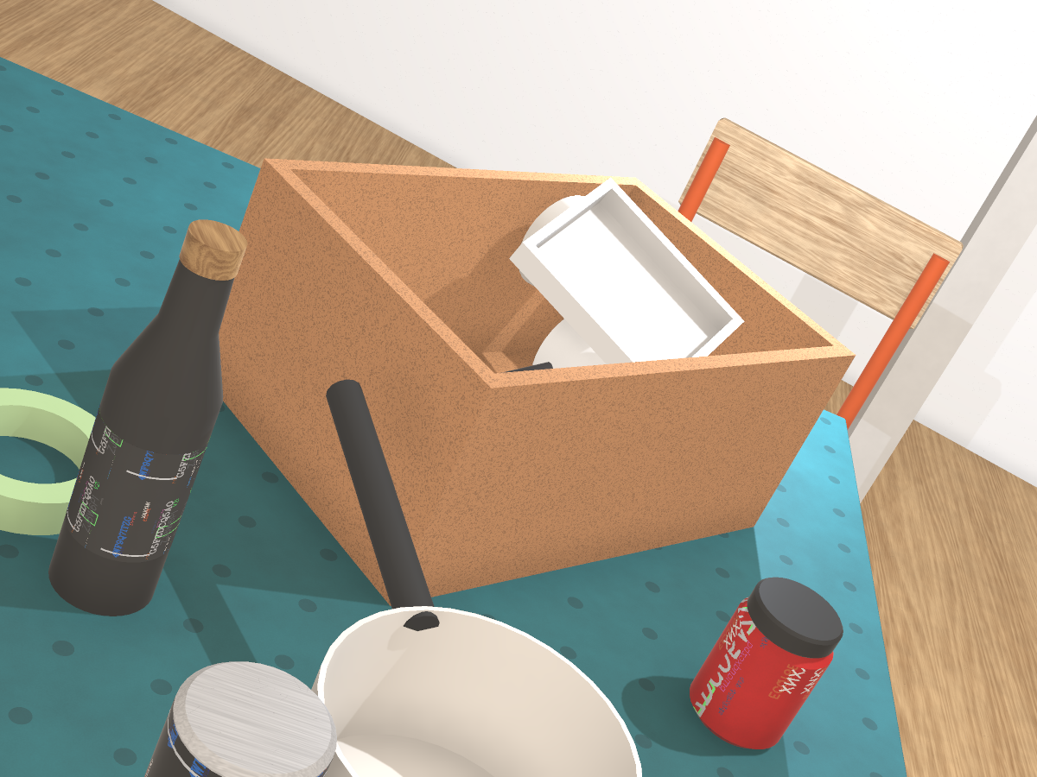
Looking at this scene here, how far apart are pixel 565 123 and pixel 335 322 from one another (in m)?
3.069

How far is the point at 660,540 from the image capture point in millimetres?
1108

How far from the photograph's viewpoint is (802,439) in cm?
115.2

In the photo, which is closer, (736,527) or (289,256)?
(289,256)

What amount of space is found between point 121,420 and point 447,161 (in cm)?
339.1

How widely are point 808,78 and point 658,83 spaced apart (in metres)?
0.382

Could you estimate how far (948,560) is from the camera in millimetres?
3287

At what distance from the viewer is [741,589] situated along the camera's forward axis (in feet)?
3.644

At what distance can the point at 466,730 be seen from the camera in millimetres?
830

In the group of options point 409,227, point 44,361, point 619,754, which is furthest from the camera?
point 409,227

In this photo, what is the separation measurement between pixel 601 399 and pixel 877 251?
1466mm

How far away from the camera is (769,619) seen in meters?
0.909

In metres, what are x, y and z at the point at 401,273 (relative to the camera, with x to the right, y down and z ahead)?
(-0.089, -0.088, 1.131)

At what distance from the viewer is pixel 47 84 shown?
1.369 metres

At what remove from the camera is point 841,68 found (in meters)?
3.642

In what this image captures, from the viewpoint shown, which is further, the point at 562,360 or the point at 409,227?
the point at 562,360

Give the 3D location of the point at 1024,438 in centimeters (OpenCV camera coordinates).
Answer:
(129.0, 12.7, 379.3)
